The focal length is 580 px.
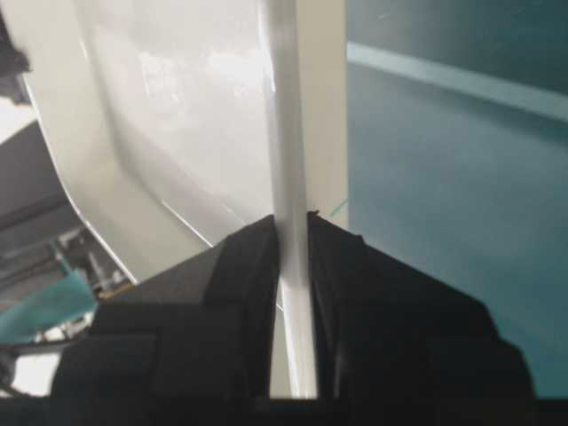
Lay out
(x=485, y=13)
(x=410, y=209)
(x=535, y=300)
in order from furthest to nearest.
1. (x=410, y=209)
2. (x=535, y=300)
3. (x=485, y=13)

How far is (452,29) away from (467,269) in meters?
0.150

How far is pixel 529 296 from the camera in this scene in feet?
1.079

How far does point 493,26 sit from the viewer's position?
0.271 metres

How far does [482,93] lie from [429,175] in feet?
0.232

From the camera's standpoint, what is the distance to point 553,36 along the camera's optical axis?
24.8 cm

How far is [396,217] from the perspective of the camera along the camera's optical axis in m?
0.404

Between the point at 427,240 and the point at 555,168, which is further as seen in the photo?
the point at 427,240

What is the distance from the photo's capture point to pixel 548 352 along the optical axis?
33.5cm

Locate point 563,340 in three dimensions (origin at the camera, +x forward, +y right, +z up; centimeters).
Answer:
(32.1, 15.8, -6.6)

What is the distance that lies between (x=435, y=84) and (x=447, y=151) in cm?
3.9

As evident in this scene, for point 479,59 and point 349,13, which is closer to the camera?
point 479,59

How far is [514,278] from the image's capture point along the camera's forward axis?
0.333 m

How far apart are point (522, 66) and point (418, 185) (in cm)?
11.4

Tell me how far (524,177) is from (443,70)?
0.071m

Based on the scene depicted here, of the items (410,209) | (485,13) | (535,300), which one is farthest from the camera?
(410,209)

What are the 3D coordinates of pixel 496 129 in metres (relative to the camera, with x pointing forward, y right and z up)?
(0.297, 0.111, 0.047)

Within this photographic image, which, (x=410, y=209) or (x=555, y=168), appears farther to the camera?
(x=410, y=209)

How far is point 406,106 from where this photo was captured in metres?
0.347

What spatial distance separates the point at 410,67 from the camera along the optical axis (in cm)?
32.9

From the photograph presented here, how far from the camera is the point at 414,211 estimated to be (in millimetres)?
384

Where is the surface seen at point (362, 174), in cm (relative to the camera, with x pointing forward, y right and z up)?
(41.5, 5.9, 3.4)

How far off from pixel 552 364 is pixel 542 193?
11.1cm
